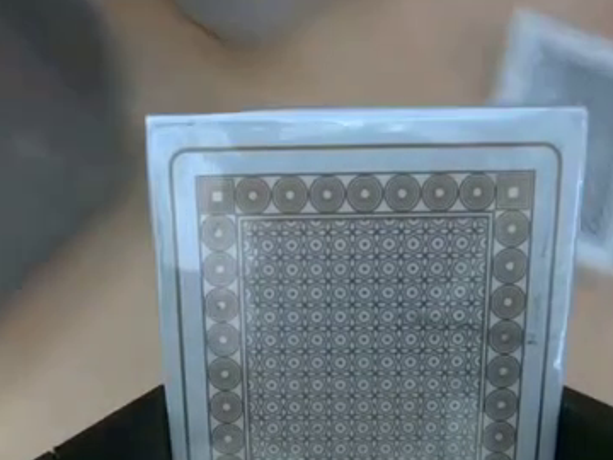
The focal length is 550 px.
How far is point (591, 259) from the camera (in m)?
0.235
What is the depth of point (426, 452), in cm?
8.8
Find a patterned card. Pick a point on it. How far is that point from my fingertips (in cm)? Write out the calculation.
Where the fingertips would meet: at (350, 399), depth: about 11.0 cm
Patterned card: at (365, 244), depth: about 8.2 cm
Forward = object depth - fingertip depth = 8.2 - 11.0 = -2.8 cm
Right of the fingertips: about 0.0 cm
Down from the fingertips: about -2.8 cm
Total distance = sqrt(forward^2 + right^2 + down^2) = sqrt((-2.8)^2 + 0.0^2 + (-2.8)^2) = 4.0 cm
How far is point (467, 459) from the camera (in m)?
0.088
